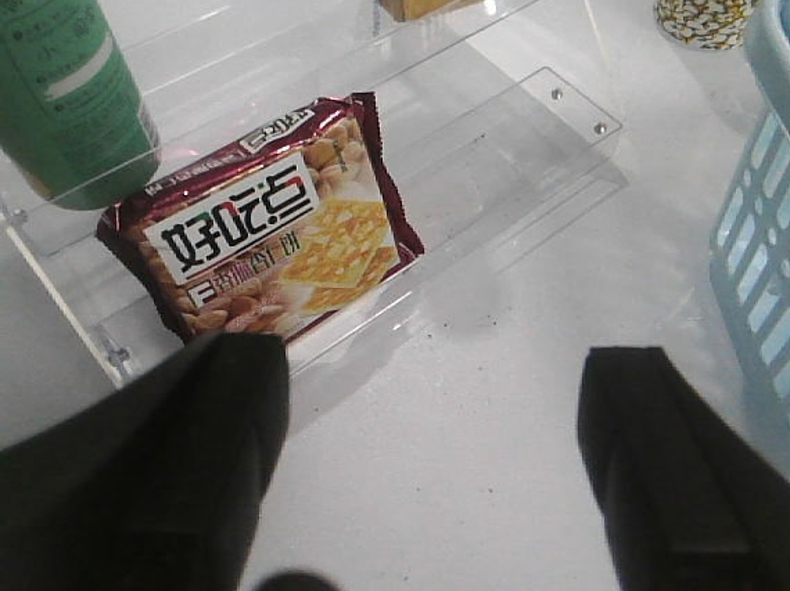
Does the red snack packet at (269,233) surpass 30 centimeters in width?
No
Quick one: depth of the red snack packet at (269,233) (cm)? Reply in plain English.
That's 34.1 centimeters.
